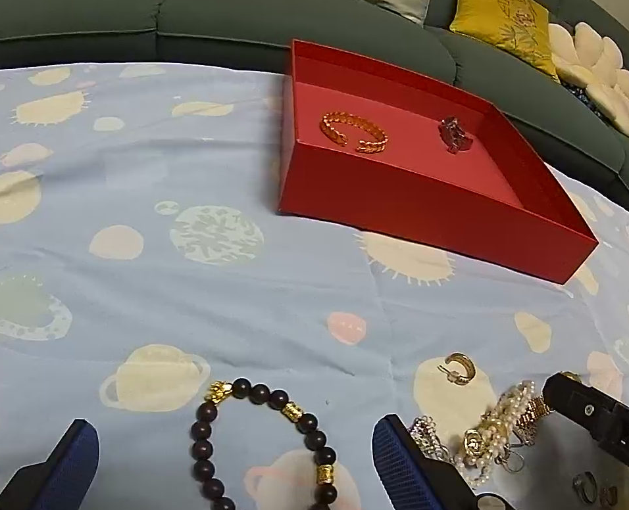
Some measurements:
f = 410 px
Operator: How far into the scene is the surface at x=196, y=96, counting from the camera? [centimeters]
Robot: Around 34.2 cm.
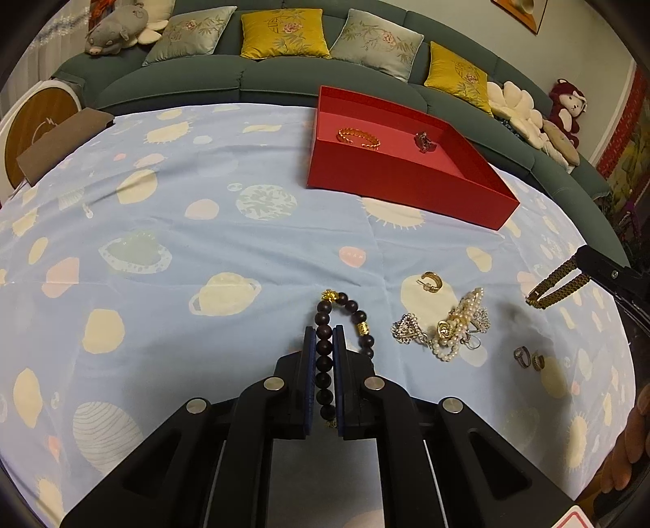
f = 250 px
Operator: How far into the scene is the surface at x=222, y=115, counting from the camera? [centimeters]
Robot: Around 29.9 cm.
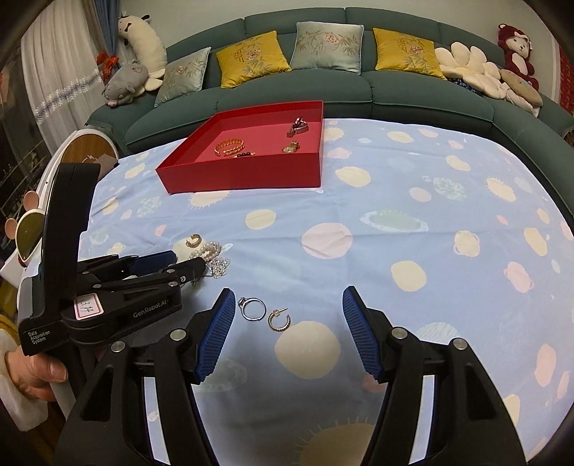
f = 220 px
Operator: How far into the scene is the surface at x=433, y=243, counting from the camera? [centimeters]
Robot: Around 18.6 cm.
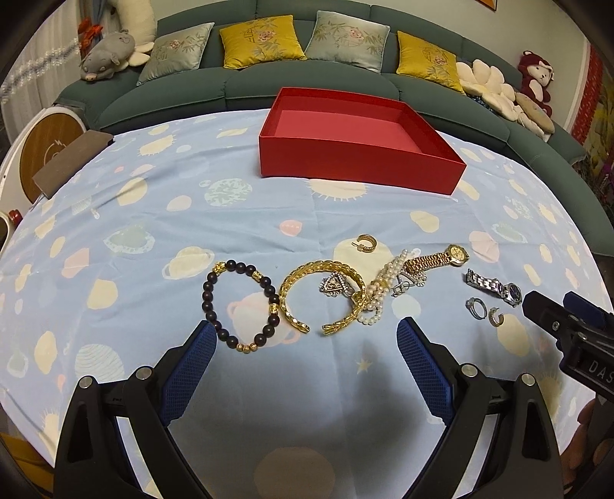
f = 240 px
Operator: How far into the scene is the surface at x=321, y=387, counting from the camera? [centimeters]
Robot: Around 13.0 cm.
